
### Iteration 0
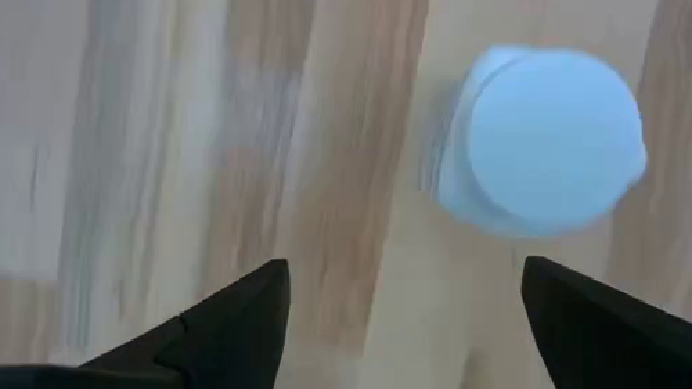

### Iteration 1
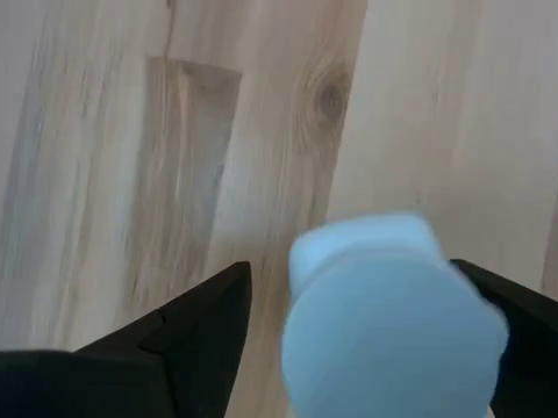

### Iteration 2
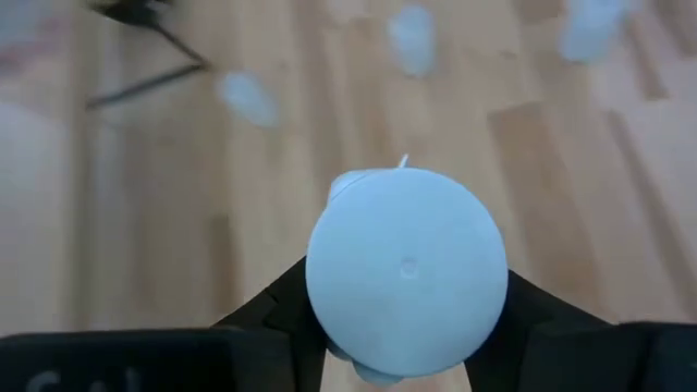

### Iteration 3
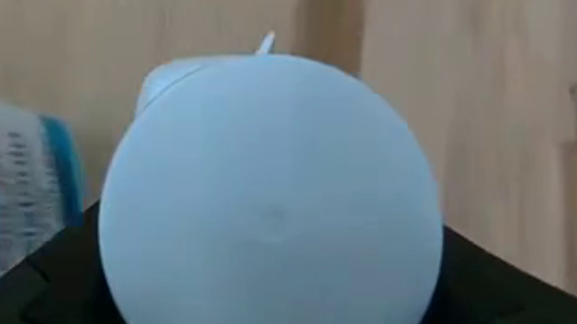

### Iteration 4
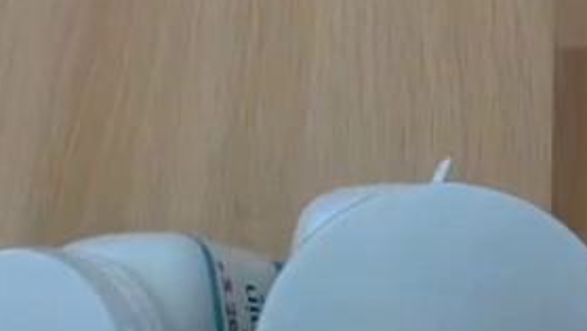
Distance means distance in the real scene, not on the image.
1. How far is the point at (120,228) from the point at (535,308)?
0.149 m
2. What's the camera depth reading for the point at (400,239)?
0.070 m
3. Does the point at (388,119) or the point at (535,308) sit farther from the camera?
The point at (388,119)
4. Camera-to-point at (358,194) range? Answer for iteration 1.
0.150 m
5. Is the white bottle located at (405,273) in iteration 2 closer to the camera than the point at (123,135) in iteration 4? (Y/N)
Y
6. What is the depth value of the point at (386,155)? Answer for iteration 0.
0.184 m
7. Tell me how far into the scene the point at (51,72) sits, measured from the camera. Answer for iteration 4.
0.217 m
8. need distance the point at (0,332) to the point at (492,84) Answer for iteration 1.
0.227 m
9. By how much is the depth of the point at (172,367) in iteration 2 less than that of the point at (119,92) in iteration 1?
0.126 m
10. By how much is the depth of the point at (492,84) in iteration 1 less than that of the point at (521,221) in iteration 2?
0.149 m
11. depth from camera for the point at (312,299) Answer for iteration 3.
0.071 m
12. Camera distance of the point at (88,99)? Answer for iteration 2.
0.467 m
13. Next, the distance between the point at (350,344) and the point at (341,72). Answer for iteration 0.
0.114 m
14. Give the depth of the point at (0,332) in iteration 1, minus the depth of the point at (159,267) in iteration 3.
0.098 m
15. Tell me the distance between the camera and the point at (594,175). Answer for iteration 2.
0.285 m
